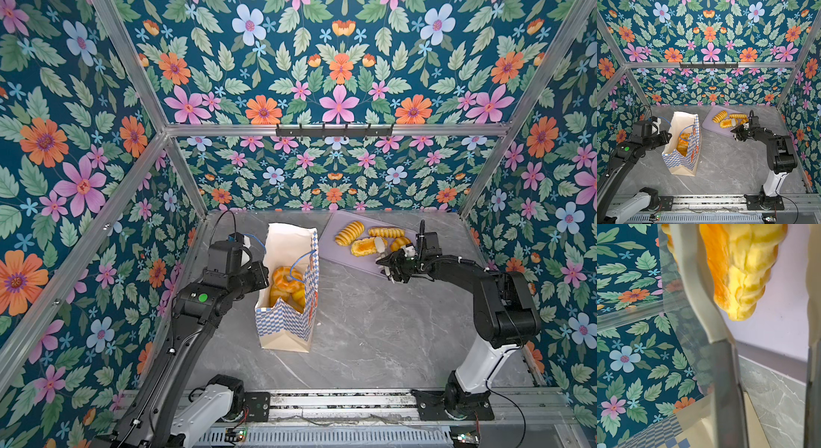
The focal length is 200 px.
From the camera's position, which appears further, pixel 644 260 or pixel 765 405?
pixel 644 260

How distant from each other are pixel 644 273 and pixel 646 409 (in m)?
0.436

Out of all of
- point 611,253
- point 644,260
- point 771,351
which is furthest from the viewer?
point 644,260

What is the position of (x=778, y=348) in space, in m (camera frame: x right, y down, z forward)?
(0.062, 0.010, 0.173)

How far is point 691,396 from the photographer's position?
83.7cm

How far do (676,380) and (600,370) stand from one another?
23.3 cm

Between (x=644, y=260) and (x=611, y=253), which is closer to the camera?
(x=611, y=253)

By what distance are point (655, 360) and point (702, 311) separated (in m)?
0.798

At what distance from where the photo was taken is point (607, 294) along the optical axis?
0.697 m

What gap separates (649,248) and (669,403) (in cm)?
50.4

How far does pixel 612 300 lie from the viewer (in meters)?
0.746

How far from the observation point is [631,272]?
0.635 m

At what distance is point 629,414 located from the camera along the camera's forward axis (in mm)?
800

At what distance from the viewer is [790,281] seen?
132 mm

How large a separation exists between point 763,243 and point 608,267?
55.3cm

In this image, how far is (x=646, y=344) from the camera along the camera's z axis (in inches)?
33.85

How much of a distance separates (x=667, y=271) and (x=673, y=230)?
453mm

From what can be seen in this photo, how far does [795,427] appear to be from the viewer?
0.655 ft

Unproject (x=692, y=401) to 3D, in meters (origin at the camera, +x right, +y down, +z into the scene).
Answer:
(-0.057, 0.240, 0.834)

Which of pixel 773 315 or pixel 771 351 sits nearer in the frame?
pixel 773 315

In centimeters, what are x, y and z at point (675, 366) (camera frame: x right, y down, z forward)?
(-11.5, 11.4, 85.7)

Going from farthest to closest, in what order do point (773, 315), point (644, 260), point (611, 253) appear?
point (644, 260)
point (611, 253)
point (773, 315)

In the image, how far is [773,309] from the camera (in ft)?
0.524
